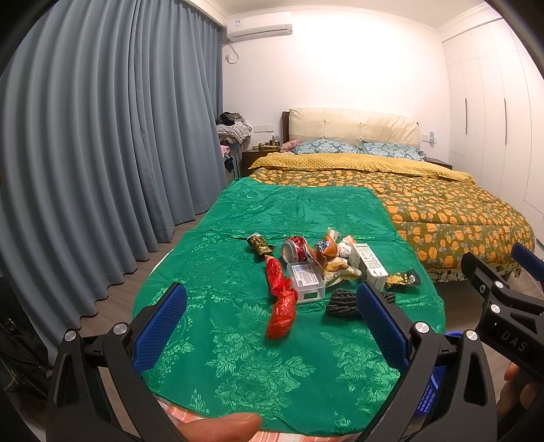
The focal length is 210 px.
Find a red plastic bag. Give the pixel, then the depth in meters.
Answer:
(280, 306), 0.303 meters

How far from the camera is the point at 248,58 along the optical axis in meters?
2.076

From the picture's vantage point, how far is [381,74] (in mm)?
1797

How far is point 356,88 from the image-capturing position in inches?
78.00

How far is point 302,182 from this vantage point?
1041 mm

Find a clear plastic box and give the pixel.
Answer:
(306, 282)

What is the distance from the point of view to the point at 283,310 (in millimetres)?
296

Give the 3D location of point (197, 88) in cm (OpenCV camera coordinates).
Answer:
(-71.3, -132.9, 157.4)

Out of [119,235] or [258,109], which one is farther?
[258,109]

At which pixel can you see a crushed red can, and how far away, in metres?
(292,250), 0.439 metres

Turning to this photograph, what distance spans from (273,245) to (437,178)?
4.617ft

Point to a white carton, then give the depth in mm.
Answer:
[368, 267], 368 mm

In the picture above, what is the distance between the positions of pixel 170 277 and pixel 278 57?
9.122ft

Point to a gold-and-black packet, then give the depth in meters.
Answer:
(404, 279), 0.363 meters

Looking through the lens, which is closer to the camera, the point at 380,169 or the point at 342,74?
the point at 380,169

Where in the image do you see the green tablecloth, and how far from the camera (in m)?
(237,340), 0.299 m

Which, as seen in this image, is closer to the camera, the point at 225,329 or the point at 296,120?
the point at 225,329

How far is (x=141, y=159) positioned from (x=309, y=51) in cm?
230.9

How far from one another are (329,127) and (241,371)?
96.31 inches

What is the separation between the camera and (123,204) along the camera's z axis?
43.33 inches

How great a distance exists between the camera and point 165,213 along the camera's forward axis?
1498mm

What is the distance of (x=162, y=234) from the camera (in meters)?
1.486

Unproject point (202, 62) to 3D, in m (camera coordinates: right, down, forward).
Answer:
(-0.720, -1.712, 1.563)
